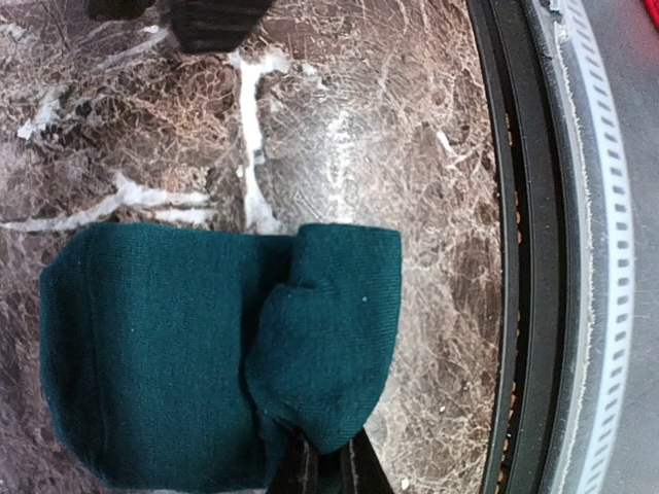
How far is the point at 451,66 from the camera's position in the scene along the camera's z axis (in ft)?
0.422

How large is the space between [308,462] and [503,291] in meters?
0.102

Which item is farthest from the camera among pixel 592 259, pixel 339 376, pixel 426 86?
pixel 592 259

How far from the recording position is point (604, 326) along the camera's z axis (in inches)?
5.79

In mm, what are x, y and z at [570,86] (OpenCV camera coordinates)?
(139, -90, 149)

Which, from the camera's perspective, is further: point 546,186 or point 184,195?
point 546,186

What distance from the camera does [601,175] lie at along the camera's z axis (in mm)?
152

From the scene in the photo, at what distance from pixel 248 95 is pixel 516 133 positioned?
0.380 feet

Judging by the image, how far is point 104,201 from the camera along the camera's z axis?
3.59 inches

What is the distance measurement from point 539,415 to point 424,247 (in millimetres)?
107

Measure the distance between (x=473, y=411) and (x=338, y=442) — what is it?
7.8 cm

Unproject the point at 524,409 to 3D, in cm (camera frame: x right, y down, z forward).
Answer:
(9.3, 7.4, 13.3)

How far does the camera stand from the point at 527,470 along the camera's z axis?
0.133 meters

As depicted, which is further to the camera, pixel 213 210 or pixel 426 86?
pixel 426 86

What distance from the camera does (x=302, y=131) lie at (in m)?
0.109

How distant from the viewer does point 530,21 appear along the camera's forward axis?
14.9cm

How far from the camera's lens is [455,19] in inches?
5.20
